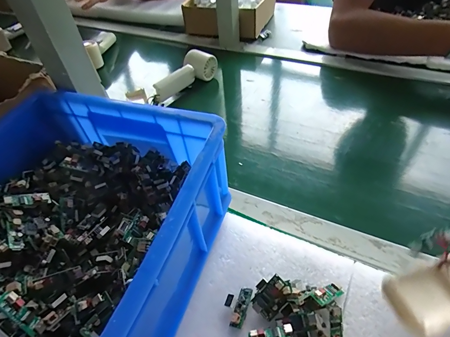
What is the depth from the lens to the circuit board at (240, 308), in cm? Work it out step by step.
Edges: (247, 287), (235, 327)
True size parallel to the image plane ≈ 4.1 cm
Size in pixels = sqrt((247 - 235)^2 + (327 - 287)^2) = 42 px
Focal length ≈ 290 px
Depth = focal length * true size / size in pixels = 290 * 4.1 / 42 = 28.3 cm
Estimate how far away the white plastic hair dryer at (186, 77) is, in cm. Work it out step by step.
Edges: (153, 87), (216, 58)
True size parallel to the image plane ≈ 14.5 cm
Size in pixels = sqrt((216 - 153)^2 + (87 - 58)^2) = 69 px
Depth = focal length * true size / size in pixels = 290 * 14.5 / 69 = 60.9 cm
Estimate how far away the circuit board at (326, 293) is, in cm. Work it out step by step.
Edges: (315, 301), (337, 285)
True size parallel to the image plane ≈ 2.6 cm
Size in pixels = sqrt((337 - 315)^2 + (301 - 285)^2) = 27 px
Depth = focal length * true size / size in pixels = 290 * 2.6 / 27 = 27.9 cm
